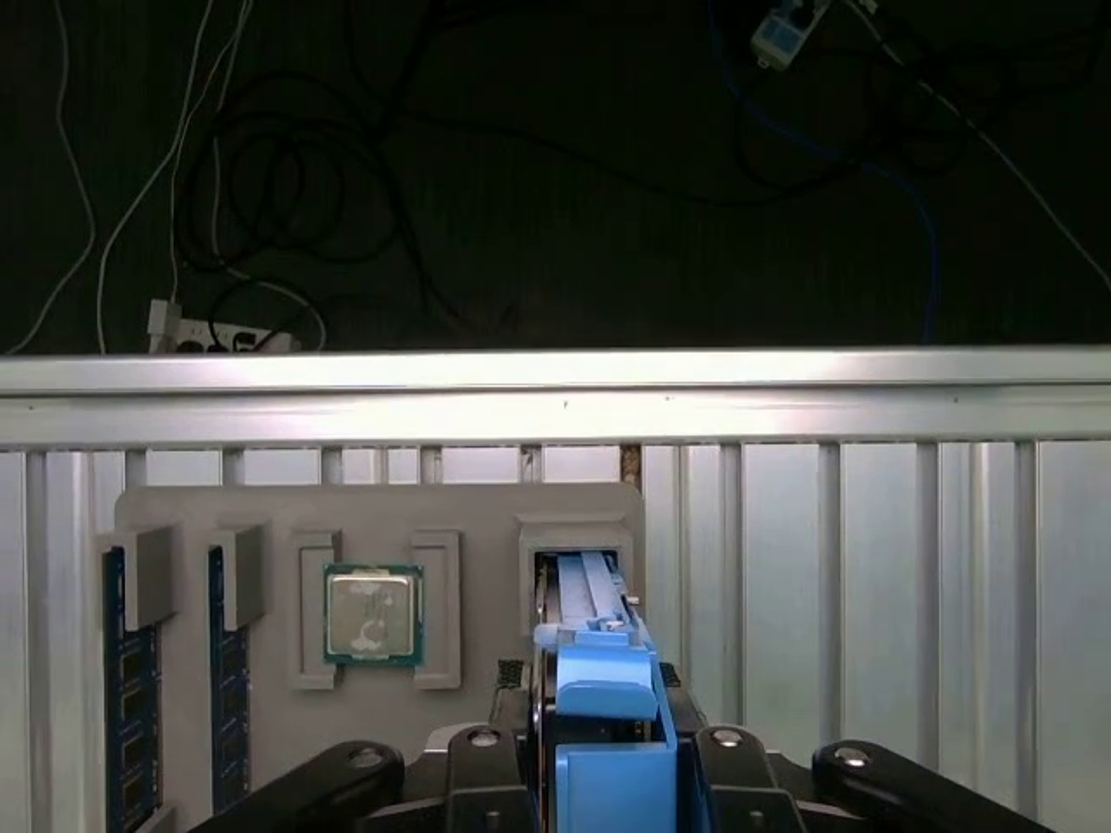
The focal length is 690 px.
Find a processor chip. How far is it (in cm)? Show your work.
Pixel: (374, 611)
Endpoints: (323, 614), (422, 614)
Span in pixels = 422 - 323 = 99 px
Actual span ≈ 3.7 cm
Distance = focal length · actual span / span in pixels = 690 · 3.7 / 99 = 25.8 cm
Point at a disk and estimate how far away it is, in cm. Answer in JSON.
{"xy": [582, 592], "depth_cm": 18.5}
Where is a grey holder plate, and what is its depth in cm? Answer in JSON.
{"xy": [193, 511], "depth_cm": 26.7}
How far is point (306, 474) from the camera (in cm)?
27.4
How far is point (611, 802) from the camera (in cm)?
11.2
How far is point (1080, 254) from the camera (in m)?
1.117
